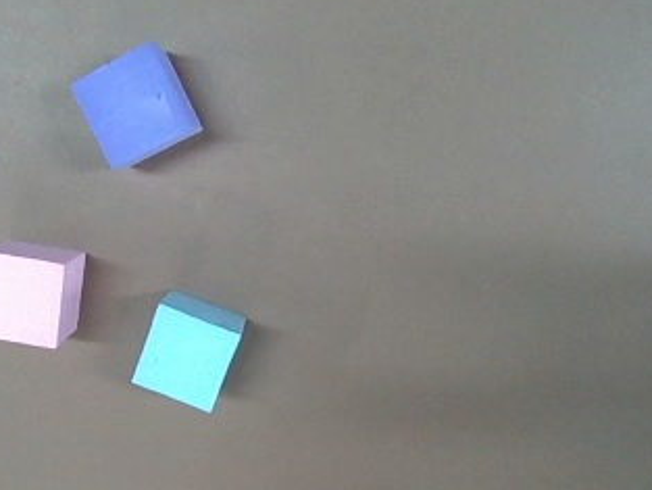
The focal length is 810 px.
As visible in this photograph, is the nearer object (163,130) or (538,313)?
(163,130)

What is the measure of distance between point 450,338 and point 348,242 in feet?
0.340

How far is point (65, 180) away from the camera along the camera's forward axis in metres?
0.582

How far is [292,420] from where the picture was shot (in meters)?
0.608

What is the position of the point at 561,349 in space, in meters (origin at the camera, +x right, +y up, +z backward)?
(0.170, -0.077, -0.610)

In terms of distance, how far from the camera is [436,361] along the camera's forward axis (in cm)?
60.7

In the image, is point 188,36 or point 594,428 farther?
point 594,428

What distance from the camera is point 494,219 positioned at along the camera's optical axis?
0.597m

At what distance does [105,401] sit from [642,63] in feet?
1.467

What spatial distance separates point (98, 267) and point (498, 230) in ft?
0.953

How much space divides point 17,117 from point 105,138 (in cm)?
9.9

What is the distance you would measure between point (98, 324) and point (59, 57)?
19.4 centimetres

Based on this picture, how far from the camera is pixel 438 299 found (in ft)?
1.975

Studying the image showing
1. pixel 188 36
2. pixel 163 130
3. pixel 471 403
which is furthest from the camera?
pixel 471 403

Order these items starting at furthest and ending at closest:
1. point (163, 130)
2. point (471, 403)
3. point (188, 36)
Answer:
point (471, 403) → point (188, 36) → point (163, 130)

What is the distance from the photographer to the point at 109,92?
1.699ft

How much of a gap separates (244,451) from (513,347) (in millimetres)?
215

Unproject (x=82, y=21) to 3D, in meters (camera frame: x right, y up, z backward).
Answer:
(-0.171, 0.155, -0.570)

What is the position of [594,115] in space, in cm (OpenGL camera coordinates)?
(18.0, 8.5, -59.2)

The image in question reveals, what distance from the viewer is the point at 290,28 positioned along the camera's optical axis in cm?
57.7

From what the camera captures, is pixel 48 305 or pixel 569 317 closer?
pixel 48 305

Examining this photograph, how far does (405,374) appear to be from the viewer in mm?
608

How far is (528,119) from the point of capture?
59.0 centimetres
